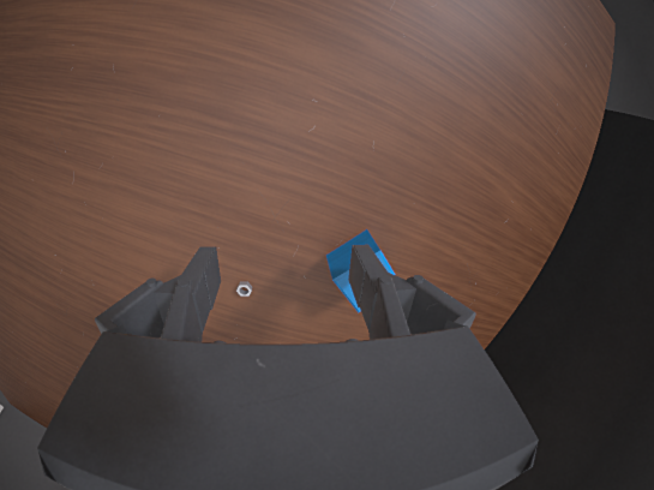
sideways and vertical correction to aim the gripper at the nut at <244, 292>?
2.9cm to the left, 4.6cm down
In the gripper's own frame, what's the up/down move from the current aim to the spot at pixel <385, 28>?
13.2cm up
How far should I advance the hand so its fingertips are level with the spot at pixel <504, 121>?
3.8cm
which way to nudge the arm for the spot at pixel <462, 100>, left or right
right
